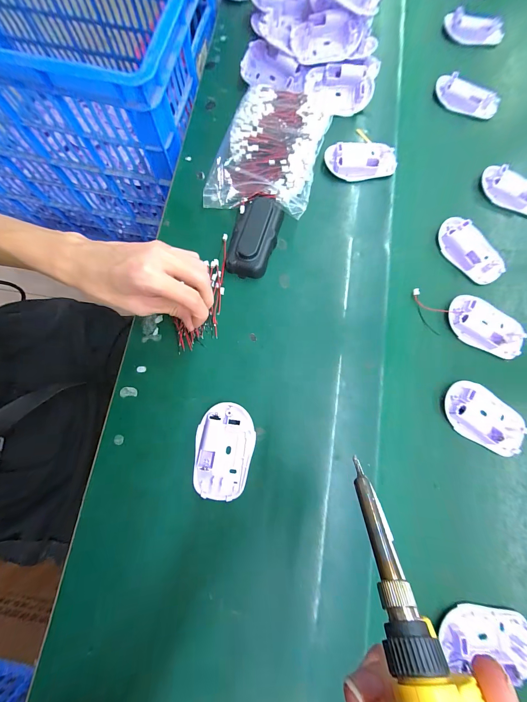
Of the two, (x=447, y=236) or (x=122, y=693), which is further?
(x=447, y=236)

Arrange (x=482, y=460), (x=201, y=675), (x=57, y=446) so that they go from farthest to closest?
(x=57, y=446) > (x=482, y=460) > (x=201, y=675)

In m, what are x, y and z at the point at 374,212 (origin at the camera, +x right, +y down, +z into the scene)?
(0.147, -0.184, 0.355)

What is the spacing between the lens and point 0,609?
661 mm

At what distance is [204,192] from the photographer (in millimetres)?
351

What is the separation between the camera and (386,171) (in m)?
0.366

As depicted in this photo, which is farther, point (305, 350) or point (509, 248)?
point (509, 248)

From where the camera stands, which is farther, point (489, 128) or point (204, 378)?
point (489, 128)

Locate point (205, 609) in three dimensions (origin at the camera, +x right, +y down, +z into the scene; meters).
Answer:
(-0.057, 0.254, 0.263)

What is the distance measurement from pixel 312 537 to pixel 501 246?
43.0 cm

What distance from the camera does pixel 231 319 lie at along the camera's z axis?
328 millimetres

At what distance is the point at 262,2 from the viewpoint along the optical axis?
0.401 m

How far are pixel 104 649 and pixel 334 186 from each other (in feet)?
1.899

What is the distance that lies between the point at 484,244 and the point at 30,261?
0.515 meters

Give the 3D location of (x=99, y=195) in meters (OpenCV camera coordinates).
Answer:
(-0.325, -0.308, 0.532)

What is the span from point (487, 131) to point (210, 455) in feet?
1.932

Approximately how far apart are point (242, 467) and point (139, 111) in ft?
1.513

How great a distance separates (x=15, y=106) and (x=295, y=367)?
527 mm

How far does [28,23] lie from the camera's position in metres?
0.619

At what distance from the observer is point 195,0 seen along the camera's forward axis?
15.58 inches

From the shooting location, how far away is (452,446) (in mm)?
301

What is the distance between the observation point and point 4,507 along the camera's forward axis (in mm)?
309

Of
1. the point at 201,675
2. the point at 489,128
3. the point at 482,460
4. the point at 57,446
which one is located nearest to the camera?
the point at 201,675
